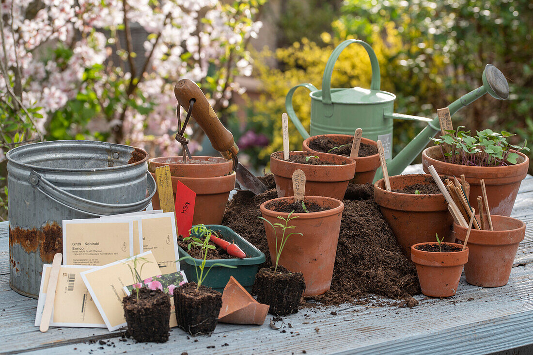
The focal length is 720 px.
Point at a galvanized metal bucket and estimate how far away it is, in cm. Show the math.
Pixel: (67, 197)
Endpoints: (9, 244), (132, 147)
Span in pixels = √((132 - 9)² + (244 - 147)²) = 157 px
True span ≈ 20.5 cm
Depth = focal length · true span / span in pixels = 720 · 20.5 / 157 = 94.0 cm
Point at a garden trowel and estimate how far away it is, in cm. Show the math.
Pixel: (216, 132)
Endpoints: (180, 80), (258, 193)
Span in pixels = √((258 - 180)² + (193 - 80)²) = 137 px
True span ≈ 20.8 cm
Depth = focal length · true span / span in pixels = 720 · 20.8 / 137 = 109.3 cm
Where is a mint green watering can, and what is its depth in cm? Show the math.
Pixel: (378, 108)
Endpoints: (287, 111), (507, 97)
Span in pixels = √((507 - 287)² + (111 - 97)²) = 220 px
True span ≈ 39.9 cm
Depth = focal length · true span / span in pixels = 720 · 39.9 / 220 = 130.6 cm
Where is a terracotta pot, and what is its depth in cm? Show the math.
Pixel: (491, 176)
Endpoints: (422, 159), (517, 190)
Span in pixels = √((517 - 422)² + (190 - 159)²) = 100 px
True span ≈ 15.0 cm
Depth = focal length · true span / span in pixels = 720 · 15.0 / 100 = 108.0 cm
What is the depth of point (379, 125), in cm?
131.7
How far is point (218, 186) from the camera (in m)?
1.095
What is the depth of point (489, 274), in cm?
99.6
